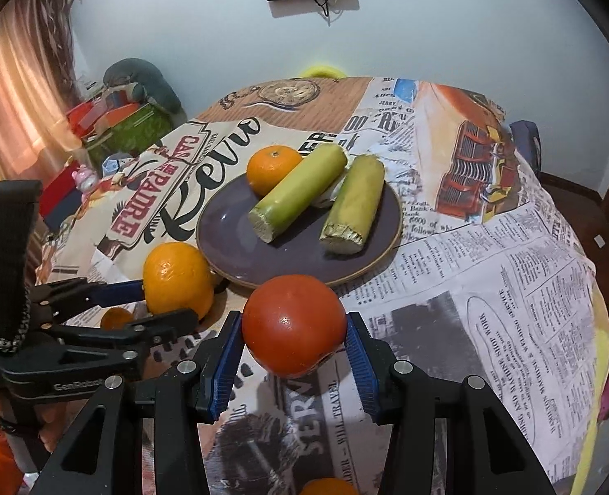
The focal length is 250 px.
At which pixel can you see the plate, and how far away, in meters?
(234, 239), 0.235 meters

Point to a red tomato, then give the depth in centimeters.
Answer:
[294, 324], 9.7 centimeters

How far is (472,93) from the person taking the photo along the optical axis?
39.4 centimetres

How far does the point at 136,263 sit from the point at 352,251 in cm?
23.9

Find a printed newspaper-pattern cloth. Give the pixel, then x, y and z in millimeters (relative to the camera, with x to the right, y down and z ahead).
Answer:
(485, 272), at (152, 19, 173)

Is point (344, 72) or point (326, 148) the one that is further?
point (344, 72)

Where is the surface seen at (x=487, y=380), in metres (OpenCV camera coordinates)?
(0.126, 0.088, 0.122)

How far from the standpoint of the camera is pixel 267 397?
139 millimetres

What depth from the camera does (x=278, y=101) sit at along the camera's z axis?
0.448 meters

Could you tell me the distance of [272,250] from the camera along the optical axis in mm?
223

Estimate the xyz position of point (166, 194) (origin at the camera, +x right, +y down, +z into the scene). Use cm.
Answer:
(-20.2, -8.0, 33.1)

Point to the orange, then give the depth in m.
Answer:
(176, 279), 0.159 m

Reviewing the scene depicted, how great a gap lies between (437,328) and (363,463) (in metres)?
0.104

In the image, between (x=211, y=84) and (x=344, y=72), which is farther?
(x=211, y=84)

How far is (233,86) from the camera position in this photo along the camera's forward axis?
1174 millimetres

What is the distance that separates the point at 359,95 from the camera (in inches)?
17.59

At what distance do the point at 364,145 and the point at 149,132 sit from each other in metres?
1.450

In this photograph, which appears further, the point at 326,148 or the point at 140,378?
the point at 326,148

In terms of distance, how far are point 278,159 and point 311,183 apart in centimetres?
5.3

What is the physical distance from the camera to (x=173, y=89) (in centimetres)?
119.4

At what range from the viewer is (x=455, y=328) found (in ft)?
0.503
